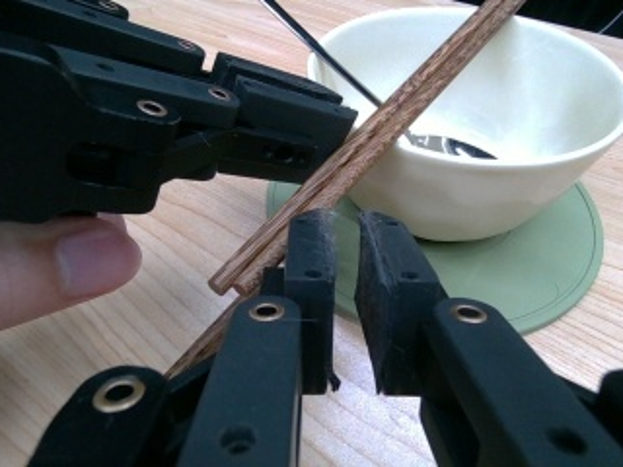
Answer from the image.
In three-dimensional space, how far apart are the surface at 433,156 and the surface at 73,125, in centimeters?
9.7
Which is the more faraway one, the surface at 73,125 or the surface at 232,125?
surface at 232,125
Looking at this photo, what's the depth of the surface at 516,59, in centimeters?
20.0
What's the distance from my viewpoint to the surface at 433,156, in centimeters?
12.9
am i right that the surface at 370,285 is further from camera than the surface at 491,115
no
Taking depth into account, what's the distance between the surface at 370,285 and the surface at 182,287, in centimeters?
11.6
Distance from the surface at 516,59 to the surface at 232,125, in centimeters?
16.2
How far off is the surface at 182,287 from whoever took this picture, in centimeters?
18.1
